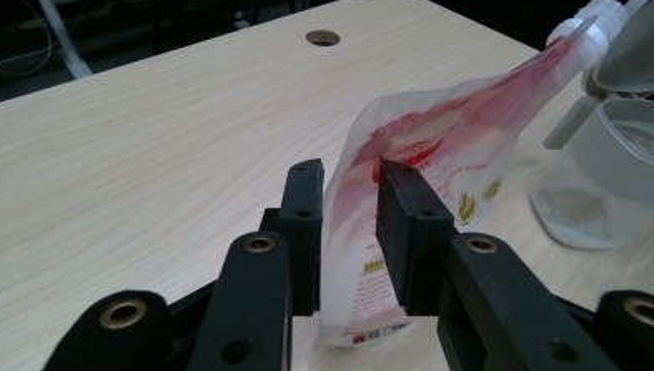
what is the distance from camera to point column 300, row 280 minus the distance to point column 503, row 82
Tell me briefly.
That's about -1.3 inches.
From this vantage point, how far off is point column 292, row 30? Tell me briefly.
The depth is 20.7 inches.
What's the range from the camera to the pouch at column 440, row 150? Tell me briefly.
About 4.8 inches from the camera.
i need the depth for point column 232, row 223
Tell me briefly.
Somewhere near 11.6 inches.
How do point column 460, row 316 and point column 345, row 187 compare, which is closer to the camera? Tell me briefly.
Going with point column 460, row 316.
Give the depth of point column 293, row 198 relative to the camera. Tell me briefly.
Point column 293, row 198 sits about 3.5 inches away.
